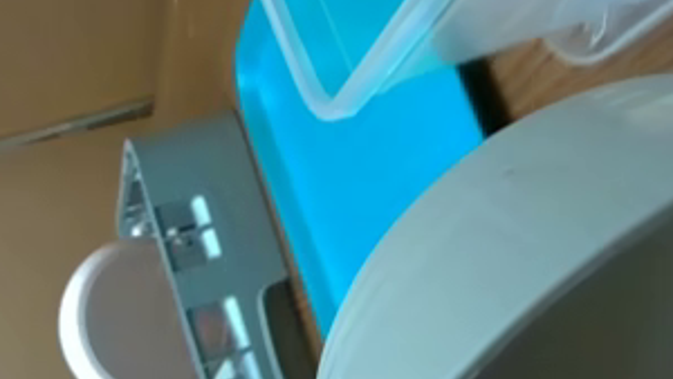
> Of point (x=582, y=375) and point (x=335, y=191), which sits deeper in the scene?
point (x=335, y=191)
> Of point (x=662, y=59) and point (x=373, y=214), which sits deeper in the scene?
point (x=373, y=214)
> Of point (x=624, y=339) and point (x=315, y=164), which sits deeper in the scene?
point (x=315, y=164)
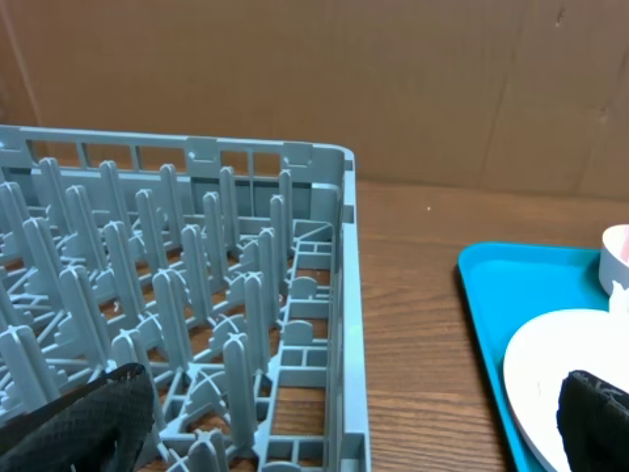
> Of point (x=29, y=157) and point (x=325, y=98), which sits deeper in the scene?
point (x=325, y=98)
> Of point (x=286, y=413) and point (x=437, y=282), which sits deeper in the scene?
point (x=437, y=282)
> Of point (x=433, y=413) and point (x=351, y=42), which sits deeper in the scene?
point (x=351, y=42)
